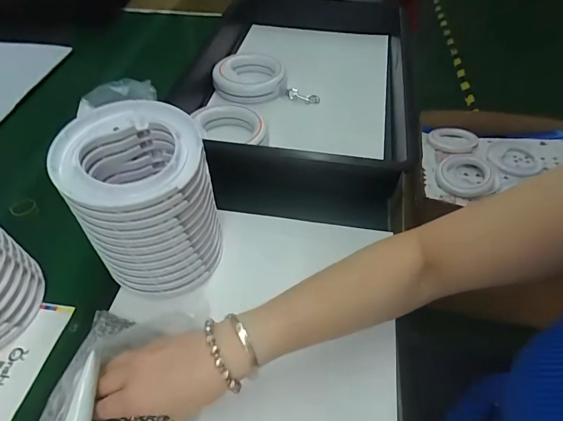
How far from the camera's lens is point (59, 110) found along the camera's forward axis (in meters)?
1.038

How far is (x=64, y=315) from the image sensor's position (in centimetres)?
44.0

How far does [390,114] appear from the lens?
0.722 m

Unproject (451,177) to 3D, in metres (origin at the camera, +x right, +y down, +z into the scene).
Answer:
(0.419, -0.082, 0.967)

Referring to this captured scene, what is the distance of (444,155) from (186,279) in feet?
2.704

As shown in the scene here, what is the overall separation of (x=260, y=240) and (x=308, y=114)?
0.301 metres

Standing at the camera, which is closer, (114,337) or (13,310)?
(114,337)

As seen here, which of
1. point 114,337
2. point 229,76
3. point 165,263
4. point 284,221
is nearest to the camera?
point 114,337

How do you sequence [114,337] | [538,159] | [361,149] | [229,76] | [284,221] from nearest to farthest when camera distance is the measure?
1. [114,337]
2. [284,221]
3. [229,76]
4. [361,149]
5. [538,159]

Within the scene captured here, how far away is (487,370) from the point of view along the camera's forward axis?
408mm

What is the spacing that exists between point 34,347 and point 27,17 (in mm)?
948

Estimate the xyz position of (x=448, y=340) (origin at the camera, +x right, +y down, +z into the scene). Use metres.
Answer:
(0.179, 0.139, 0.420)

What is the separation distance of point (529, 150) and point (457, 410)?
843 millimetres

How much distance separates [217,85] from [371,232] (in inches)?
15.39

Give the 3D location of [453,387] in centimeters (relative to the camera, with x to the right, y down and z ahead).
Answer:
(18.0, 18.5, 40.9)

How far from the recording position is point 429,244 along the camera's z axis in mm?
334

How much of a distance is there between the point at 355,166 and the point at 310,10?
1.694ft

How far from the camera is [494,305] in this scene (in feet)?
1.371

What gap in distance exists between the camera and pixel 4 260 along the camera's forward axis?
409 mm

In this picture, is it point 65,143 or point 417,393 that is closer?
point 65,143

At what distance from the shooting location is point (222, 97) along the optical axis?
701mm

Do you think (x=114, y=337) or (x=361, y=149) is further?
(x=361, y=149)

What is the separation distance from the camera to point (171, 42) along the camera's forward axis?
1.110 m
